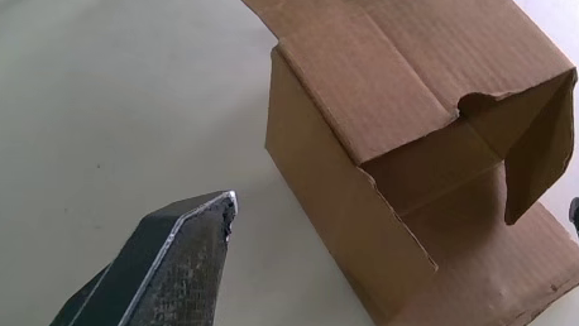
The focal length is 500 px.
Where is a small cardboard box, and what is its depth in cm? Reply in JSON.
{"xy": [419, 132], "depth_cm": 17.0}
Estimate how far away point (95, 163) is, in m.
0.225
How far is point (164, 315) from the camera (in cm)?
6.8
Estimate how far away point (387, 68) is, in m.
0.183
